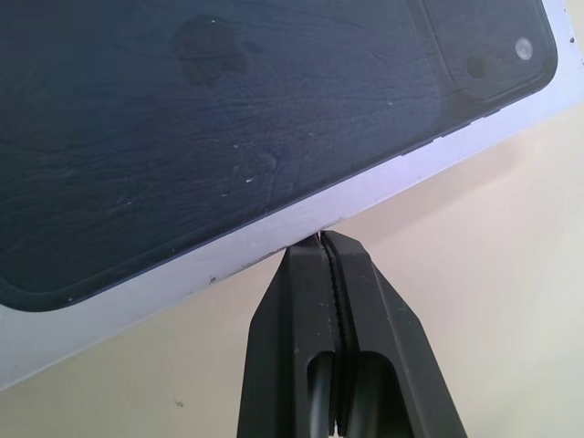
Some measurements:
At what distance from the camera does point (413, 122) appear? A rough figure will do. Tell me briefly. Roughly 10 centimeters.
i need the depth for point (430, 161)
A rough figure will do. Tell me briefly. It's 10 centimeters away.
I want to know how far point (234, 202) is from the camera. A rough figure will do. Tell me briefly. 9 centimeters, roughly.
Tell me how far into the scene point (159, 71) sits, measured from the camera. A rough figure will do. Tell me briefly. About 8 centimeters from the camera.
